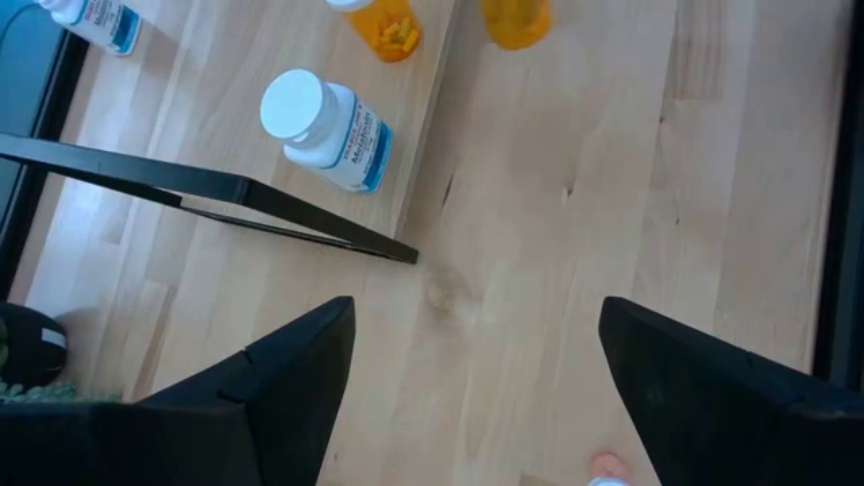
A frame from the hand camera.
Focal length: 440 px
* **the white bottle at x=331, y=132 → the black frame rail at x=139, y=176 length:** 9.5 centimetres
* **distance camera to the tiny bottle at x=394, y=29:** 28.8 centimetres
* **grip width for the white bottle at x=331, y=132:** 5.1 centimetres
